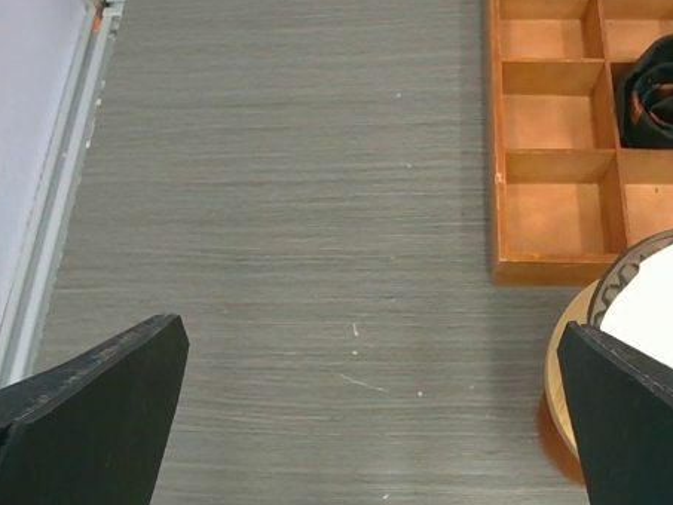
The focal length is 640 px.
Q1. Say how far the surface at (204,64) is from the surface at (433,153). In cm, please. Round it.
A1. 23cm.

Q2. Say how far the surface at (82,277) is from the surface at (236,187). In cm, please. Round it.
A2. 14cm.

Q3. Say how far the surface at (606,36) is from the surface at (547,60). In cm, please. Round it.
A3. 9cm.

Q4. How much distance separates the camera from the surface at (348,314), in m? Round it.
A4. 0.48m.

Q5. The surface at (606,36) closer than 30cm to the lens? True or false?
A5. False.

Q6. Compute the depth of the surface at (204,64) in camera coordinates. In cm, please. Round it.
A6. 60cm.

